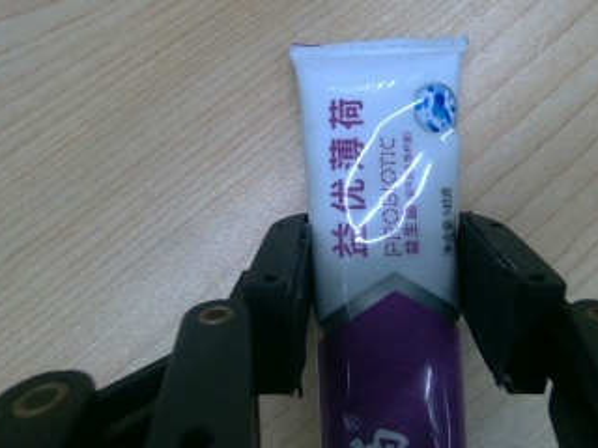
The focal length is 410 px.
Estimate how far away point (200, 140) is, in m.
0.12
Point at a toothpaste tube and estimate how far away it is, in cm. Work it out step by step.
Pixel: (378, 86)
Edge pixels: (313, 242), (453, 242)
Span in pixels = 453 - 313 = 140 px
Physical span ≈ 3.0 cm
Depth = focal length * physical span / span in pixels = 410 * 3.0 / 140 = 8.8 cm
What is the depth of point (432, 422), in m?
0.08
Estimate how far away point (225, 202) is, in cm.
11.4
